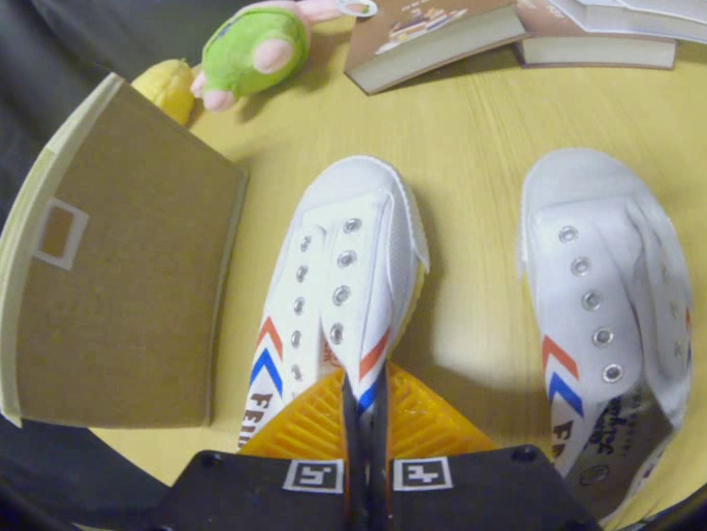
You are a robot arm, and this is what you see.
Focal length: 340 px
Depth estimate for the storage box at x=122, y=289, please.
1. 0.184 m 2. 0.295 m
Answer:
1
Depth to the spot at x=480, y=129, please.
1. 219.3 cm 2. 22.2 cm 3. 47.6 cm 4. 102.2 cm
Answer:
2
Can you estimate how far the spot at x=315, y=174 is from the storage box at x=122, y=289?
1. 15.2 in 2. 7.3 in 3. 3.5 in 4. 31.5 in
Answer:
2
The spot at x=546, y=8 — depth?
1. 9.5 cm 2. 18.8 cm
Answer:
2
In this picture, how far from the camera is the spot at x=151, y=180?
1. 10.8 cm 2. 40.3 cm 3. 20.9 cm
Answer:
3
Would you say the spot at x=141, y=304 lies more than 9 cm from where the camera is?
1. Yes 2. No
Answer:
1
